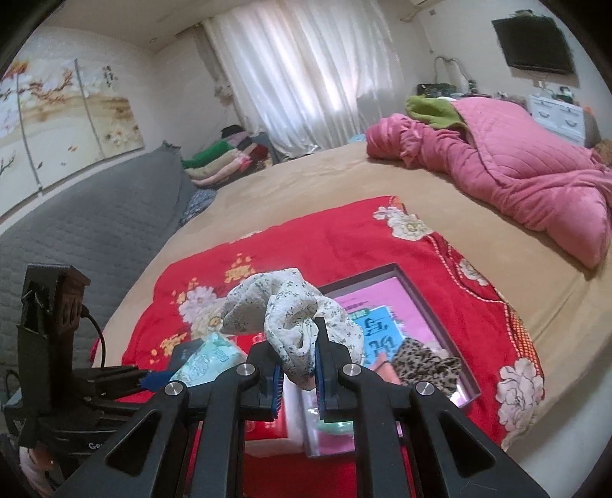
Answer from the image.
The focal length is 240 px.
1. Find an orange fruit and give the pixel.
No orange fruit in view, so I can't say.
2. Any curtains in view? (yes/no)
Yes
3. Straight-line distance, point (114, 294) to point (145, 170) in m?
~0.93 meters
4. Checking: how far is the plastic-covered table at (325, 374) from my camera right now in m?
No plastic-covered table in view, so I can't say.
